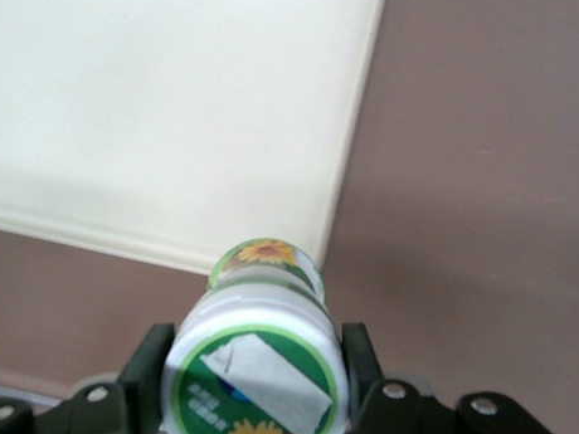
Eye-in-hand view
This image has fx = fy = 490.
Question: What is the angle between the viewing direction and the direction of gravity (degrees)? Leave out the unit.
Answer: 17

